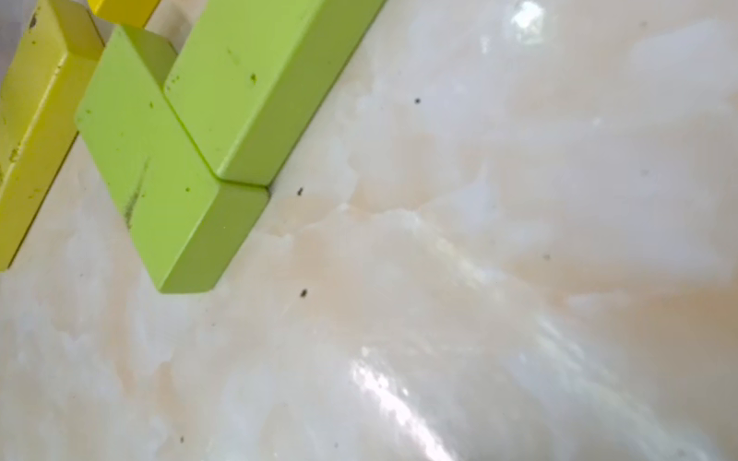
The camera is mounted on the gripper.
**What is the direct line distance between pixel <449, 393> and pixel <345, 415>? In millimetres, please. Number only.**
24

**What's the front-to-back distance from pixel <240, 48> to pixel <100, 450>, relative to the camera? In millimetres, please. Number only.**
49

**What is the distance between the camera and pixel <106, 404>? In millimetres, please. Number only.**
172

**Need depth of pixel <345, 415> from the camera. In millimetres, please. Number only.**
121

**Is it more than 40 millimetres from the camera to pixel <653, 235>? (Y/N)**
Y

